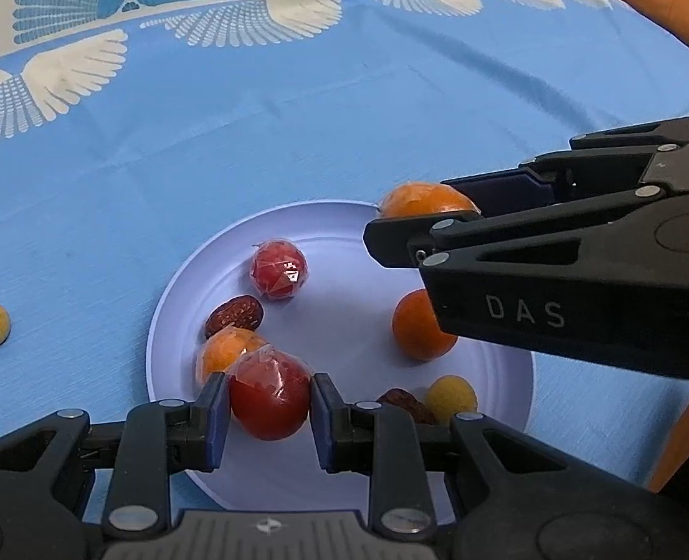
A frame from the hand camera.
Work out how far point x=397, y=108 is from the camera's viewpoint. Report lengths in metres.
Looks like 0.412 metres.
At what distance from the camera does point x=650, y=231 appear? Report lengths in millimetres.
The depth is 83 millimetres.
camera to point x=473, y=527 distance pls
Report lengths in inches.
The camera is 2.3 inches from point x=473, y=527.
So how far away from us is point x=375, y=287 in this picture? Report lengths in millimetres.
It's 278 millimetres away.
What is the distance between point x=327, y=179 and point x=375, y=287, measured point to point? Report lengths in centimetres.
Straight line: 10.4 centimetres.
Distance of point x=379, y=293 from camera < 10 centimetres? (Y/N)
N
